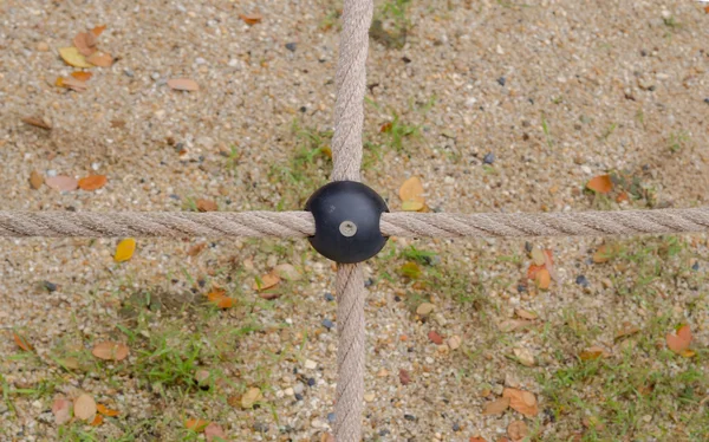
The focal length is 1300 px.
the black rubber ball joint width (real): 51 mm.
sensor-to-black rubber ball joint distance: 787 mm.
